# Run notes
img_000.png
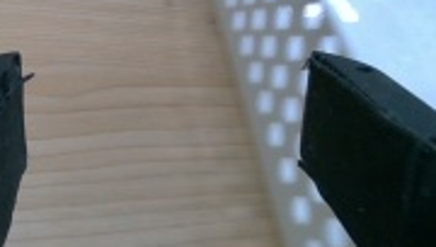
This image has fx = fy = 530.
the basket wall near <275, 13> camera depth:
20.3 centimeters
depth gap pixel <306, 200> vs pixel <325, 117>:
9.5 centimeters
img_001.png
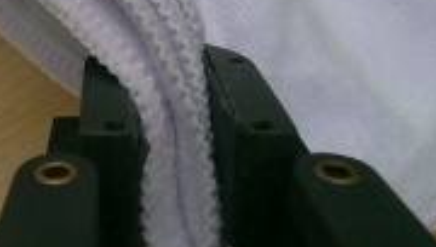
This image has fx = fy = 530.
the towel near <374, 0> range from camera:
15.7 centimeters
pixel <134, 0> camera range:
9.1 centimeters
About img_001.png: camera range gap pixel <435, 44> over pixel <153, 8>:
6.2 centimeters
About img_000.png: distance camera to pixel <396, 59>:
29.3 centimeters
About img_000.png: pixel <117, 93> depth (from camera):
22.4 centimeters
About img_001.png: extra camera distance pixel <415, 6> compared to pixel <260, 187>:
7.8 centimeters
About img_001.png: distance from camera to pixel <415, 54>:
15.1 centimeters
